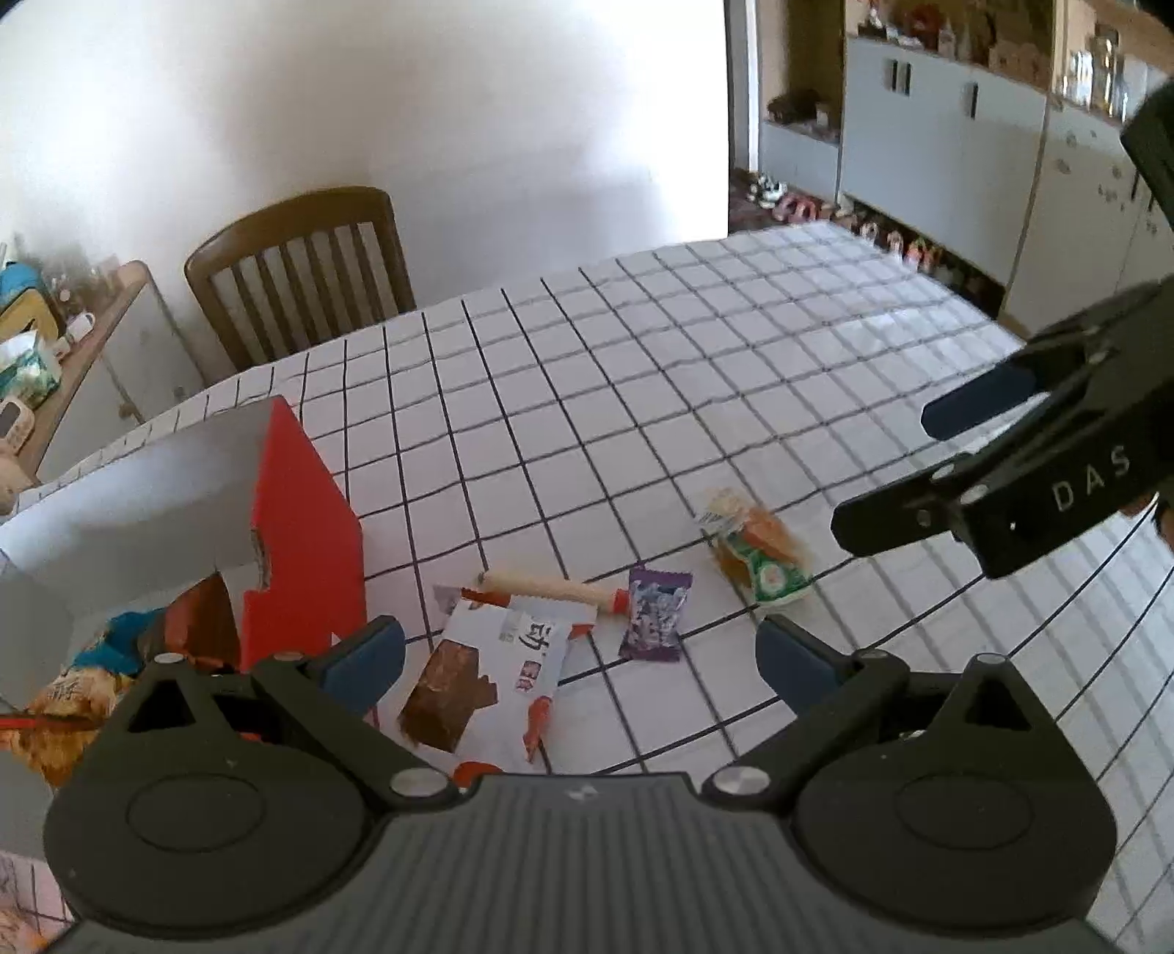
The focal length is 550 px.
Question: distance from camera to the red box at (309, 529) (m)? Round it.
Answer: approximately 0.23 metres

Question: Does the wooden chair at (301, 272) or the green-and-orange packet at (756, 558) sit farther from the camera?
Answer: the wooden chair

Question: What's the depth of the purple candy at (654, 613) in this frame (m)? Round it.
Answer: approximately 0.24 metres

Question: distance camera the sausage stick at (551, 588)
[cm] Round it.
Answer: approximately 26 centimetres

